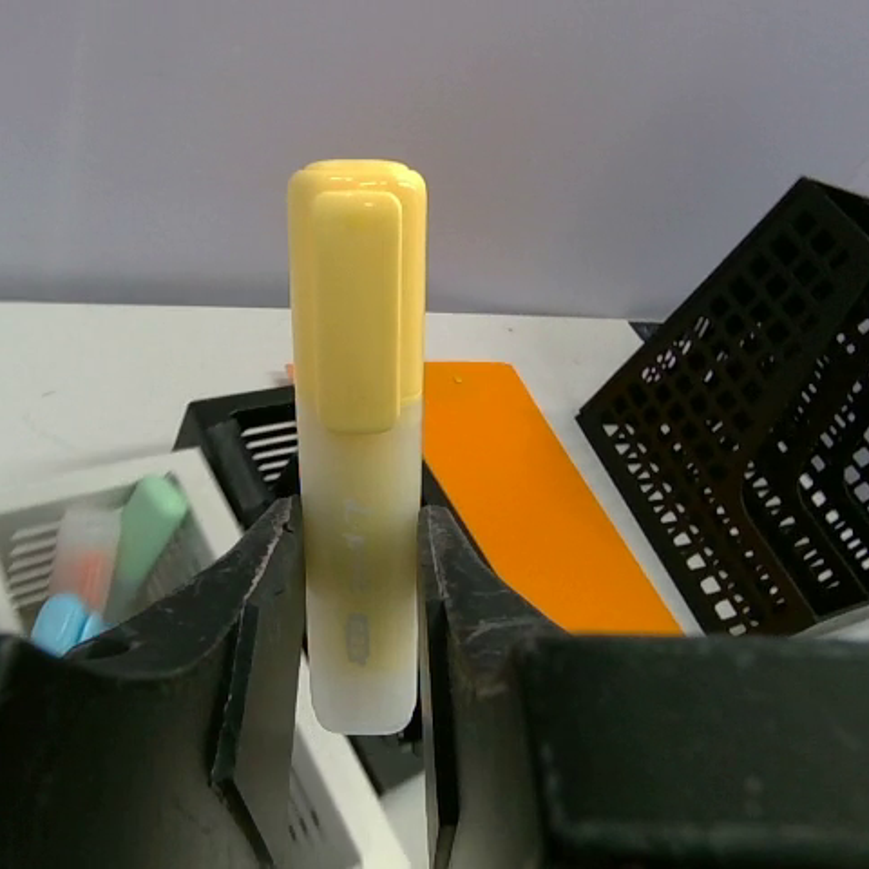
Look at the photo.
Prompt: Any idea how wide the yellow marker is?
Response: 0.023 meters.

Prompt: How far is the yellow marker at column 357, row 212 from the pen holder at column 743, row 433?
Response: 0.508 meters.

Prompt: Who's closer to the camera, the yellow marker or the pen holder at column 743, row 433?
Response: The yellow marker.

